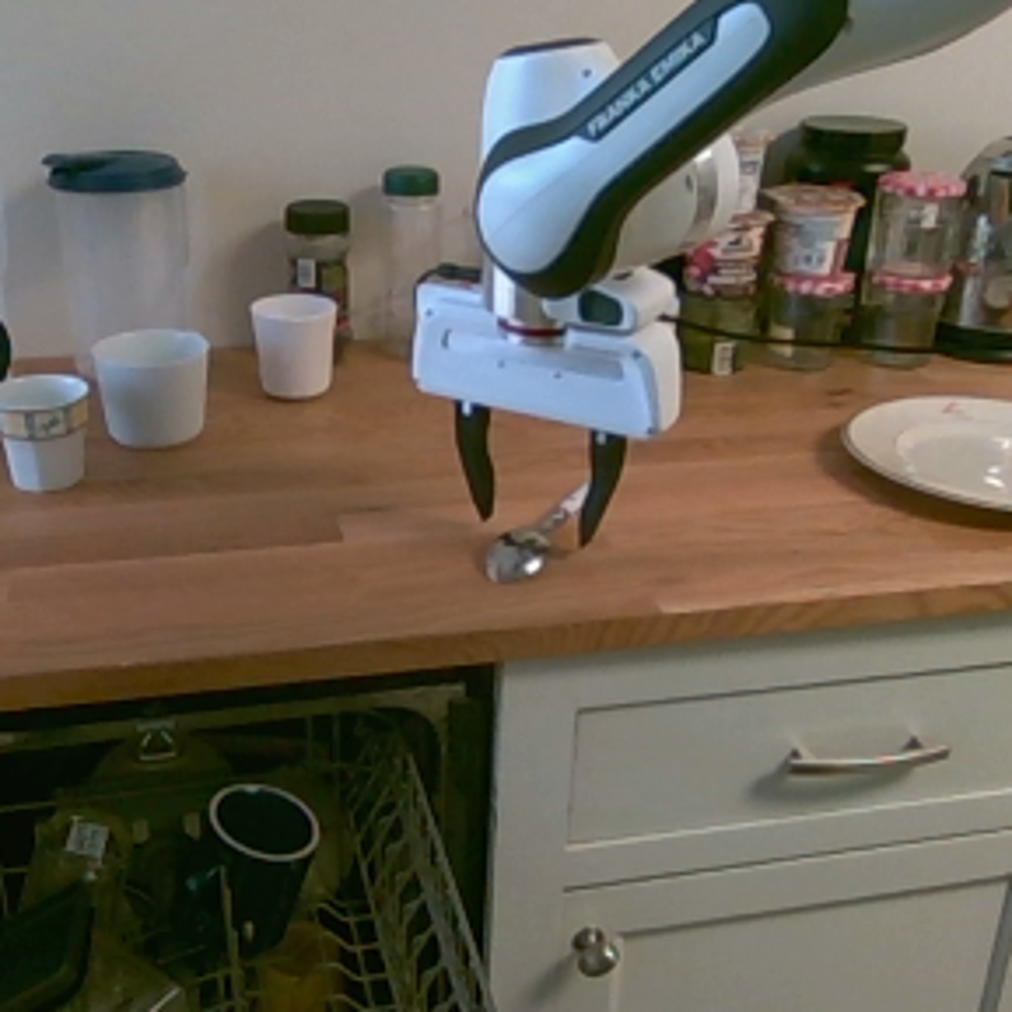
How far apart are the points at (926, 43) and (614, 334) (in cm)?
28.4
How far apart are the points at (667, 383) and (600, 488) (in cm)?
9.8
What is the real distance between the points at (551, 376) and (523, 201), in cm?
20.8
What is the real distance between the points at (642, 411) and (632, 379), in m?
0.022
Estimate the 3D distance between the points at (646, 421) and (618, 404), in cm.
2.3
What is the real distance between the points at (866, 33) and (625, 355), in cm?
29.7
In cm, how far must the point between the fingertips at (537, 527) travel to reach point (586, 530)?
4.8
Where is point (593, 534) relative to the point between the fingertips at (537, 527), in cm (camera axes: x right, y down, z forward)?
3.6, 0.5, -3.5
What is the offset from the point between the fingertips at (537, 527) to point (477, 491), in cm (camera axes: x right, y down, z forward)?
-4.4, -2.6, 0.7
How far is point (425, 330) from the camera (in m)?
1.017
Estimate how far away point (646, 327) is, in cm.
91.5
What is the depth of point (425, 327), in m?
1.015
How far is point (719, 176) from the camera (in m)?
0.834
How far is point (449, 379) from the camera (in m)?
1.021
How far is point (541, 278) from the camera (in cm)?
79.8
